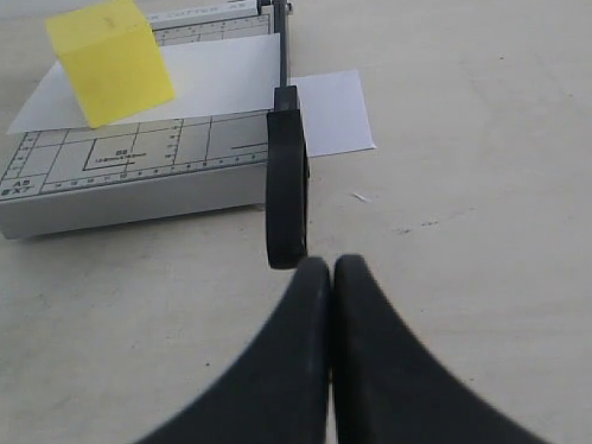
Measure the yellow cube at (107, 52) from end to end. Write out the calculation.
Real size ≈ 8.1 cm
Edges: (90, 6), (131, 114)
Apparent size = √((131 − 90)² + (114 − 6)²) = 116 px
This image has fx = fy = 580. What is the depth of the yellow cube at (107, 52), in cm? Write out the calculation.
Depth = focal length × real size ÷ apparent size = 580 × 8.1 ÷ 116 = 40.5 cm
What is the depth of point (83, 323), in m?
0.326
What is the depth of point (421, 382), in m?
0.073
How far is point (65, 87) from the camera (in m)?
0.458
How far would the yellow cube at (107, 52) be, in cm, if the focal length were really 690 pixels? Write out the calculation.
Depth = focal length × real size ÷ apparent size = 690 × 8.1 ÷ 116 = 48.2 cm
